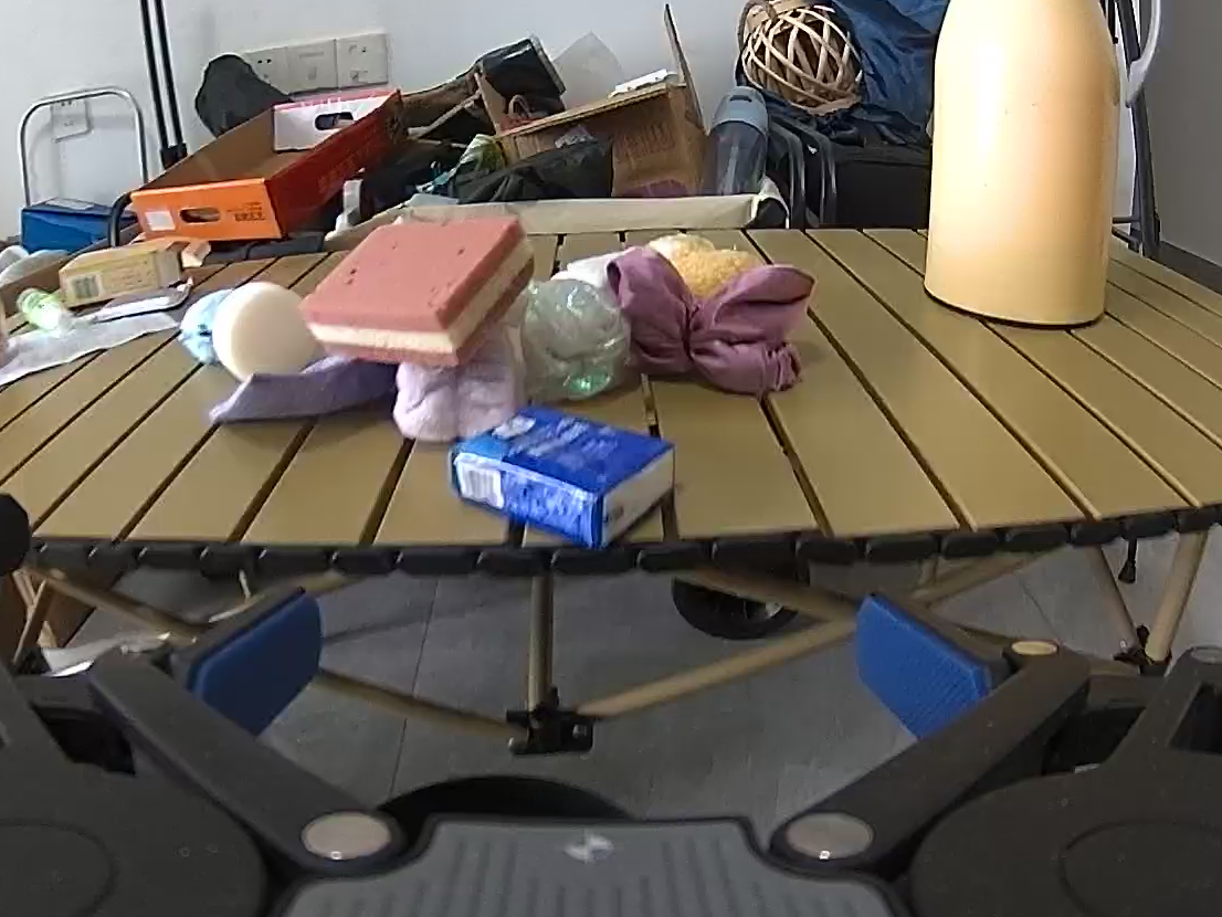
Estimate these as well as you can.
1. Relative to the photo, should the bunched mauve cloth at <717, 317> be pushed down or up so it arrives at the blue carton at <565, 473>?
down
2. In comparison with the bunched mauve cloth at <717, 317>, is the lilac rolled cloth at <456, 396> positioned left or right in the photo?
left
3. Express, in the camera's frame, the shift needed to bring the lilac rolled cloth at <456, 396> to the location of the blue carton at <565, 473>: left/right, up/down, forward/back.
0.052m to the right, 0.029m down, 0.069m back
